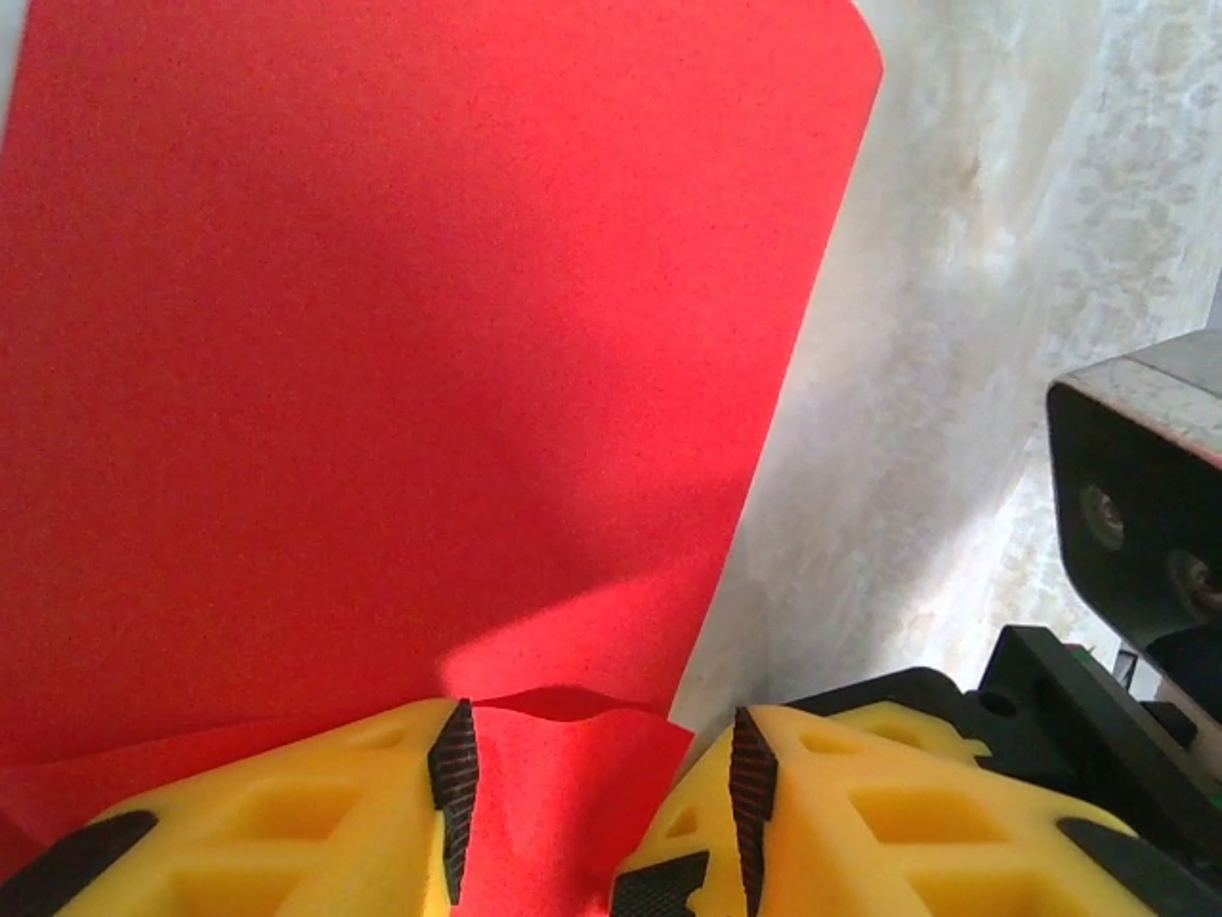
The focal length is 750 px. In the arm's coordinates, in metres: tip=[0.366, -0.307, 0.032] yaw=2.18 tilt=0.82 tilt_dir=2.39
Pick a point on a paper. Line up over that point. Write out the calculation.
Paper: at (382, 344)
Going straight down, the gripper lands at: (524, 688)
Gap right in the image ~ -0.017 m
Gap up in the image ~ 0.049 m
Image right, in the arm's axes = (cos(yaw), sin(yaw)) = (cos(2.18), sin(2.18)) = (-0.572, 0.820)
Image up, in the arm's axes = (-sin(yaw), cos(yaw)) = (-0.820, -0.572)
Move = gap right * image right + gap up * image up = -0.017 * (-0.572, 0.820) + 0.049 * (-0.820, -0.572) = (-0.030, -0.042) m
Target = tip + move = (0.366, -0.307) + (-0.030, -0.042) = (0.336, -0.349) m
Distance to move = sqrt((-0.030)**2 + (-0.042)**2) = 0.052 m
Lined up before moving (within 0.02 m)? 0.052 >= 0.02, so no
